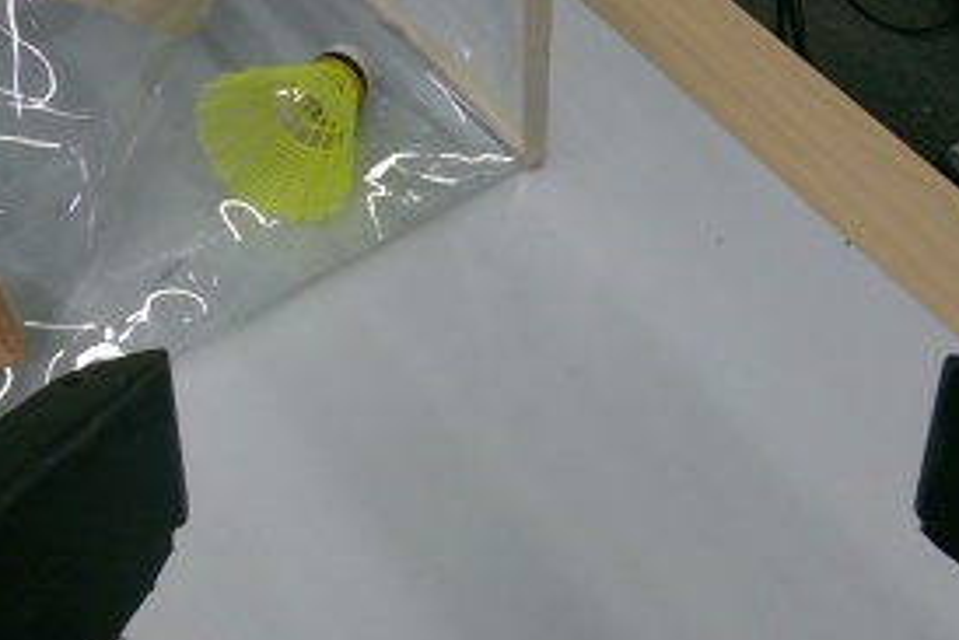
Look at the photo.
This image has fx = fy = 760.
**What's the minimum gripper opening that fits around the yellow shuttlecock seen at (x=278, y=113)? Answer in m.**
~0.061 meters

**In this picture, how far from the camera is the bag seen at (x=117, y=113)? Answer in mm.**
~324 millimeters

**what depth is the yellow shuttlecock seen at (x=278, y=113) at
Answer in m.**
~0.297 meters

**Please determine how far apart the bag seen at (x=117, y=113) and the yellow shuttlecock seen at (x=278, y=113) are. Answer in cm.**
~8.1 centimeters

